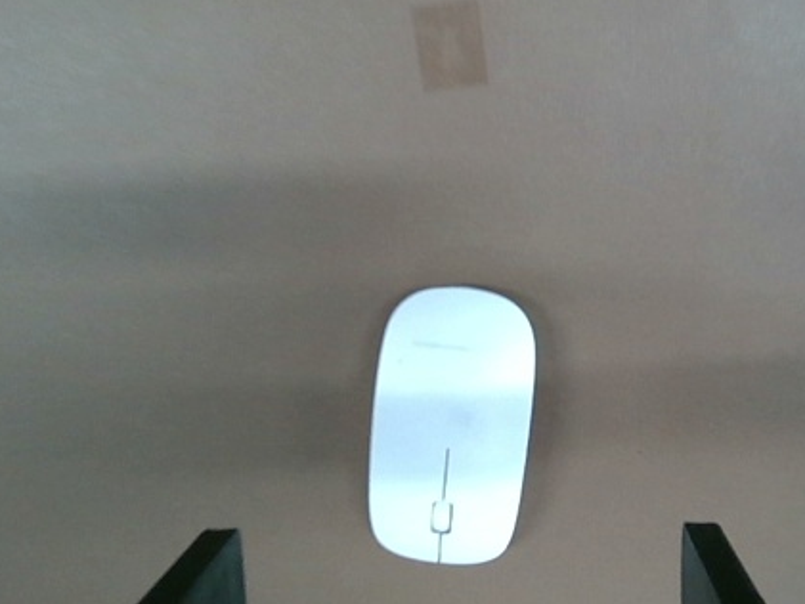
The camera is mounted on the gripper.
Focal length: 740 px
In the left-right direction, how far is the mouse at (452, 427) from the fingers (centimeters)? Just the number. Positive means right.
-1.3
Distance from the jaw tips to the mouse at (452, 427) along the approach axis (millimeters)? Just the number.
120
